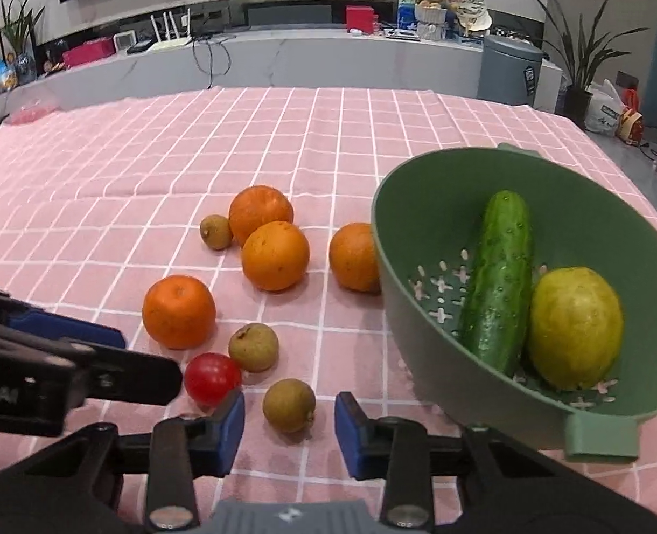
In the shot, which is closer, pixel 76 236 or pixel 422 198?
pixel 422 198

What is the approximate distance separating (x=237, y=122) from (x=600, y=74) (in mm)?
2096

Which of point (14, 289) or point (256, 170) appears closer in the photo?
point (14, 289)

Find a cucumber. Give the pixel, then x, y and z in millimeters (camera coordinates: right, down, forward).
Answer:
(502, 282), at (91, 6, 198)

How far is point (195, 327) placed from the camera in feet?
0.697

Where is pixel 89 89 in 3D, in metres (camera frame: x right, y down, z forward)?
(-1.144, -0.911, 1.601)

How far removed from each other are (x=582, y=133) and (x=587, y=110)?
1.543 m

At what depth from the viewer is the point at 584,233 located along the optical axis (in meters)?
0.239

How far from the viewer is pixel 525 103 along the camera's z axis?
138.6 centimetres

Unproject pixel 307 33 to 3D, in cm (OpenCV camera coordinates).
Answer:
(-6.8, -103.0, 156.4)

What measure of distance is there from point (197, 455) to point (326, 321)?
0.539 feet

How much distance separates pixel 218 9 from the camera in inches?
63.36

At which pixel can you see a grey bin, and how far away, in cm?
(510,69), 130.6 cm

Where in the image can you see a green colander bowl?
(410, 287)

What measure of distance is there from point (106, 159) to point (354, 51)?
1397mm

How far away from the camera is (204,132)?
0.468 m

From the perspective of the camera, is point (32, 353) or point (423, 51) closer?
point (32, 353)

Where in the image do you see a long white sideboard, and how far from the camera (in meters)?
(297, 58), 1.553 meters

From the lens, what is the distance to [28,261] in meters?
0.289

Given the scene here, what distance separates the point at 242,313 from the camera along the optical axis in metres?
0.248

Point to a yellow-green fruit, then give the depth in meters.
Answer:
(574,327), 0.177 meters

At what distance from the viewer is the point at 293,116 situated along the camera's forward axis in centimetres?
49.5
